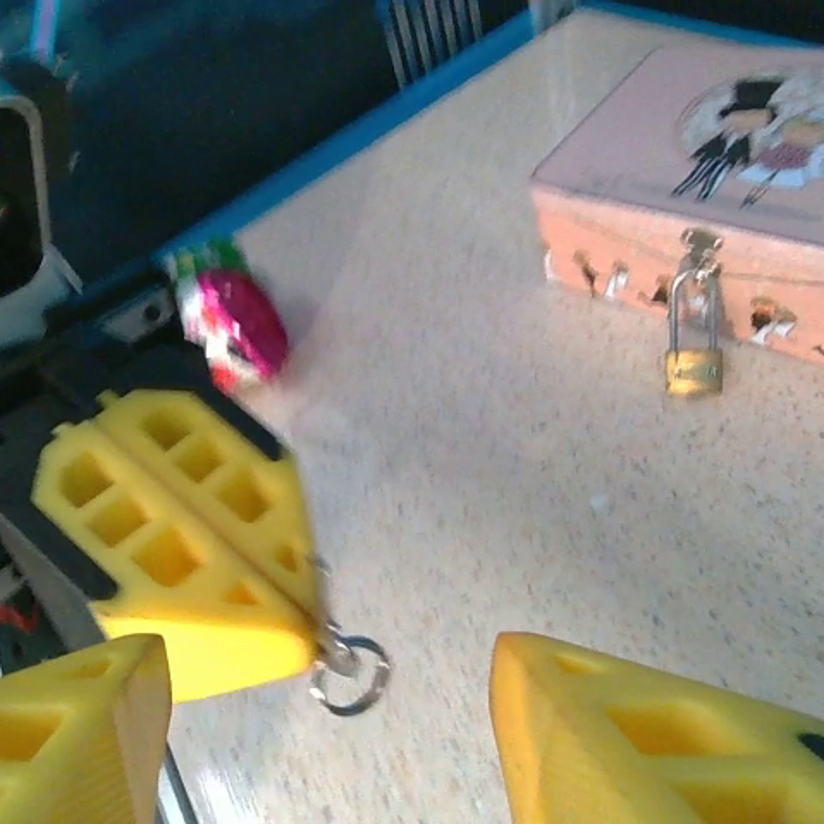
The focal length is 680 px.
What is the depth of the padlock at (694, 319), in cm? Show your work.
Physical span ≈ 7.5 cm
Edges: (694, 270), (694, 396)
Apparent span = 396 - 270 = 126 px
Depth = focal length · physical span / apparent span = 680 · 7.5 / 126 = 40.5 cm
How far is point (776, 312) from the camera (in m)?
0.383
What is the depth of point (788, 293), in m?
0.367
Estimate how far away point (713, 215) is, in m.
0.375
